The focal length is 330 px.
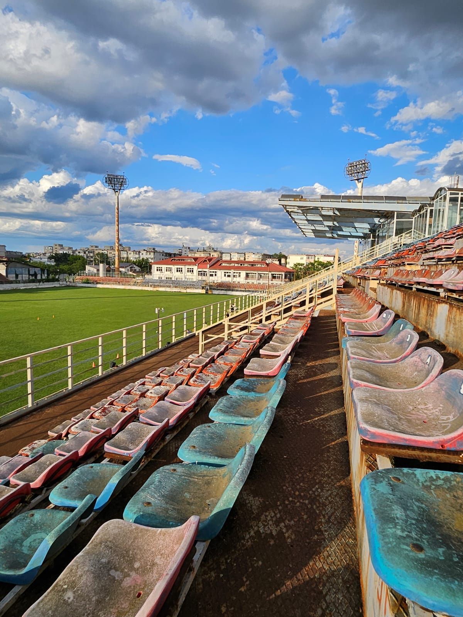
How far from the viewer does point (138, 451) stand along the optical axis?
8.53ft

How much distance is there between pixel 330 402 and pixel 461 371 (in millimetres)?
2278

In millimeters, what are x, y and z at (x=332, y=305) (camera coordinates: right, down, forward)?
(4301, -106, 13828)

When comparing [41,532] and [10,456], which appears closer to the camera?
[41,532]

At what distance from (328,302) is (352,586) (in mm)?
10645

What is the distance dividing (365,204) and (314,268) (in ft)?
178

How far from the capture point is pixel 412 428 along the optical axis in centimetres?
153

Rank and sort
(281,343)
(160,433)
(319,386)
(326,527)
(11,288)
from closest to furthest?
(326,527), (160,433), (319,386), (281,343), (11,288)

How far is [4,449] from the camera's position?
5.20m

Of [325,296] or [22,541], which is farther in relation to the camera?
[325,296]

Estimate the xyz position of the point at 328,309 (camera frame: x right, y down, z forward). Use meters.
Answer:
(4.27, 0.04, 14.40)

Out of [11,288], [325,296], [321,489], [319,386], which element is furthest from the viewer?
[11,288]

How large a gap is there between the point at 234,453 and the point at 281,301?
12223mm

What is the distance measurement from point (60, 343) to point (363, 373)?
1556cm

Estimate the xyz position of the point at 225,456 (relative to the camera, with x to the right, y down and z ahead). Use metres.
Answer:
(-0.04, 1.09, 2.39)

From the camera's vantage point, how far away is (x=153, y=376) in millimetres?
7391

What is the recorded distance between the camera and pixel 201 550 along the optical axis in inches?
66.1

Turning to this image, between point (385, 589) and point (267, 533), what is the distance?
3.03ft

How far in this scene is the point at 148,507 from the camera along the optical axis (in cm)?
179

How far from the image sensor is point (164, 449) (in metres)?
3.07

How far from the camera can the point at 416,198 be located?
21.1 m

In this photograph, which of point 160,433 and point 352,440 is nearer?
point 352,440

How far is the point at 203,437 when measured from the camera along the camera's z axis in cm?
261
